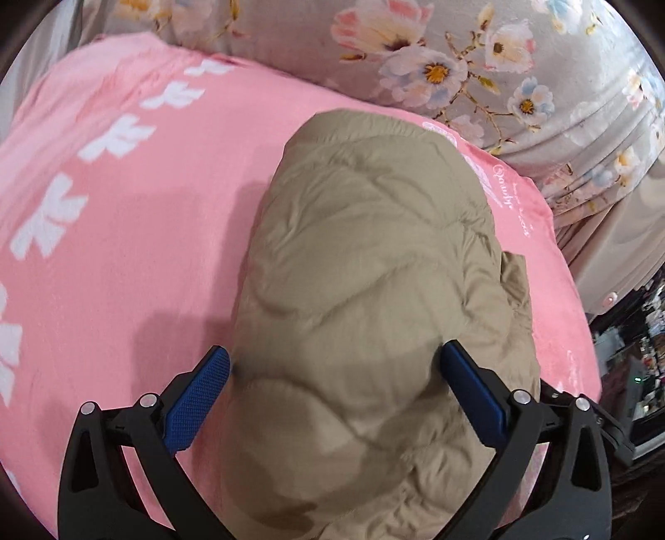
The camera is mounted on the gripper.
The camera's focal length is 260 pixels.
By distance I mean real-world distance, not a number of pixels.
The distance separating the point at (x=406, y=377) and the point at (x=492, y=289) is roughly 7.7 centimeters.
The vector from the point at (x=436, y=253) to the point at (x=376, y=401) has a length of 7.3 centimeters.
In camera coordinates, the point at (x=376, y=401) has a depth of 8.8 centimeters.
